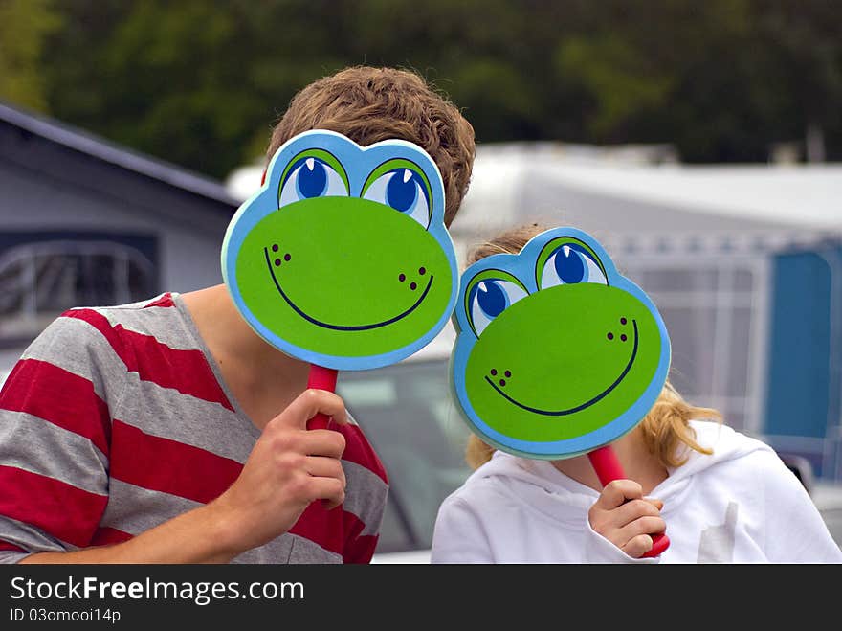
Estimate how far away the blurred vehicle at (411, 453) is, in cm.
362.5
